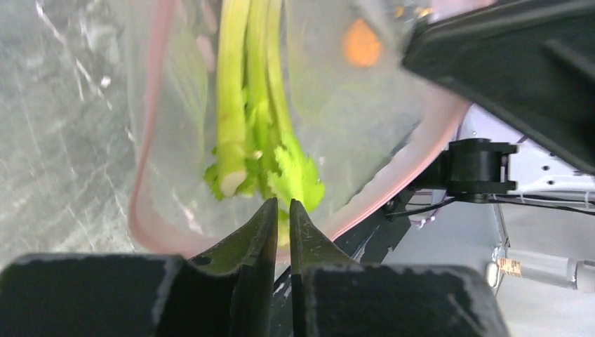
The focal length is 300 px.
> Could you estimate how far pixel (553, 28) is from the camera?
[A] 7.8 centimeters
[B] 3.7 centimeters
[A]
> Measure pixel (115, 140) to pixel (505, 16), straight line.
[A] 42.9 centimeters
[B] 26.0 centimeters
[B]
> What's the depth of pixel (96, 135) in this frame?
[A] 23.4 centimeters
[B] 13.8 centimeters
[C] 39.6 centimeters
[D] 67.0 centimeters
[A]
